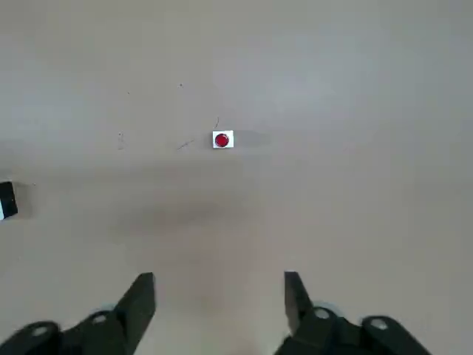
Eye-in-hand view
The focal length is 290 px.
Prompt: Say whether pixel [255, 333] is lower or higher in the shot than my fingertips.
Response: lower

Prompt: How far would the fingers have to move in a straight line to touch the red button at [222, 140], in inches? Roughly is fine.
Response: 14

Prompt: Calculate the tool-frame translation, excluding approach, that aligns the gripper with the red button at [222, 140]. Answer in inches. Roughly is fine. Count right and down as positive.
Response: -1, -3

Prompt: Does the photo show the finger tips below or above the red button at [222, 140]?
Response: below

